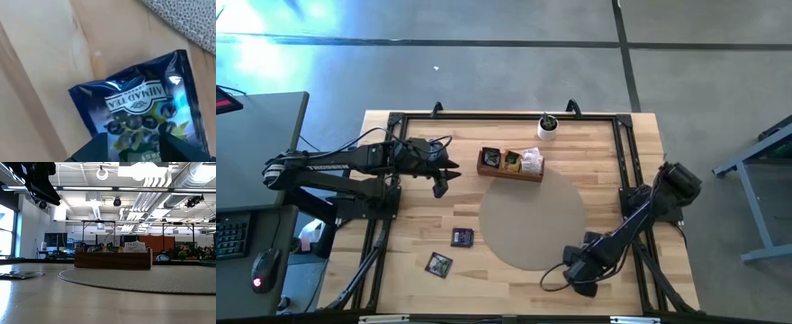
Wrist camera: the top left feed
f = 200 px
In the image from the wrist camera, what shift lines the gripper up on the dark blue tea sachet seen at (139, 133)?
Right 0.1 cm / up 0.3 cm.
